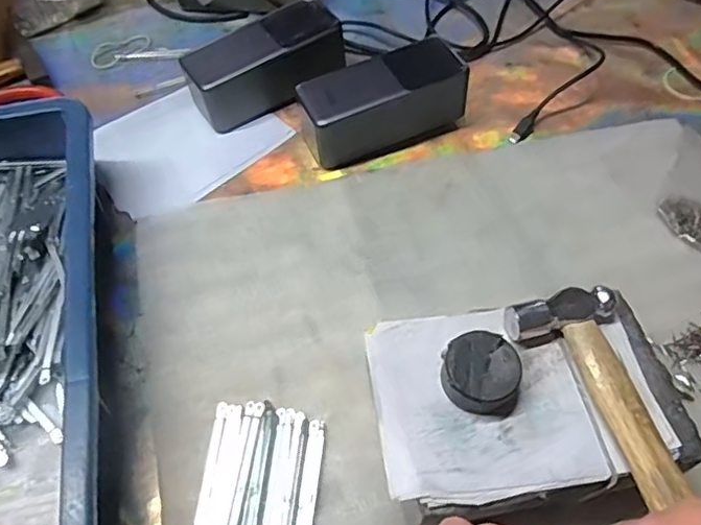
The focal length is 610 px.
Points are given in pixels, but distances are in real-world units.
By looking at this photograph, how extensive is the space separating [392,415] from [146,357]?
0.175m

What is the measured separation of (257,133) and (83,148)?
0.477 ft

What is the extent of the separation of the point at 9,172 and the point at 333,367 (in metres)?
0.268

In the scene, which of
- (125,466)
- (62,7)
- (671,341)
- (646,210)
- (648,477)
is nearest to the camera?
(648,477)

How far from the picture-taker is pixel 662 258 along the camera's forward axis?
43.7 cm

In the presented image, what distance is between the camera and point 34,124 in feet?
1.341

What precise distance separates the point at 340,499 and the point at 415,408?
8.1cm

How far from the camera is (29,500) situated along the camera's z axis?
34.4 centimetres

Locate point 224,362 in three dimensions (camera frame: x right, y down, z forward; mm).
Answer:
(-81, 65, 390)

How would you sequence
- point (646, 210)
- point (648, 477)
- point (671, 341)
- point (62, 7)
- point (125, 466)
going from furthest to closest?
1. point (62, 7)
2. point (646, 210)
3. point (671, 341)
4. point (125, 466)
5. point (648, 477)

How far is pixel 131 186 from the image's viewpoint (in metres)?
0.461

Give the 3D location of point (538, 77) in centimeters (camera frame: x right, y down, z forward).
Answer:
(16.5, -16.2, 53.2)

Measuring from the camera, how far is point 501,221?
0.450 meters

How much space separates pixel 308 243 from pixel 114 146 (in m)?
0.175

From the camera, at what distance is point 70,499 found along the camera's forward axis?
278 millimetres

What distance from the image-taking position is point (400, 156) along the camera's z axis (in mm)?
484

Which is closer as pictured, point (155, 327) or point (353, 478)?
point (353, 478)

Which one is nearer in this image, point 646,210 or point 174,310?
point 174,310

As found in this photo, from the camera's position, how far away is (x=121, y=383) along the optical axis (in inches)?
15.09

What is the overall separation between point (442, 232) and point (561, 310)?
13.7 centimetres

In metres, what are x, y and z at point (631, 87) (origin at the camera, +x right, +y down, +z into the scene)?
(0.245, -0.153, 0.530)

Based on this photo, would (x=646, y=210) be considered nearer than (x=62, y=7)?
Yes

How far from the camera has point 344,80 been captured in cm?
45.3
